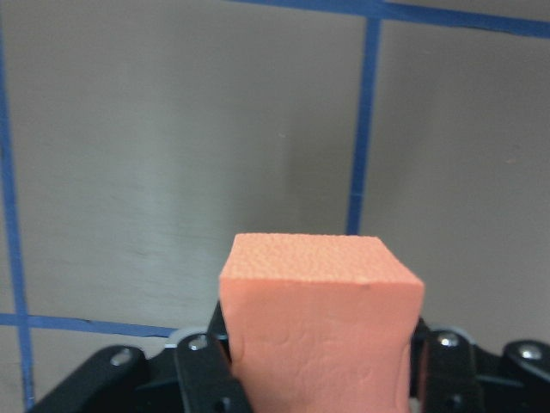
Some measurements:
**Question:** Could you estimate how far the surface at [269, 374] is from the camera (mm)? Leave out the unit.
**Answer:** 121

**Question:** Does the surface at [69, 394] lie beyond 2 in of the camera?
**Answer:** yes

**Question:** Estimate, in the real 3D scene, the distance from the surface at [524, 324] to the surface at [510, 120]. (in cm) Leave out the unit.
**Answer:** 15.3

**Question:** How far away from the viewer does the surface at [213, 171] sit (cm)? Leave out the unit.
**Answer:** 27.4

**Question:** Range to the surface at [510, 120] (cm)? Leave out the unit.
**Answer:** 26.5

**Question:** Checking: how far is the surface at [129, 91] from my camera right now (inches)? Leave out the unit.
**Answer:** 10.3

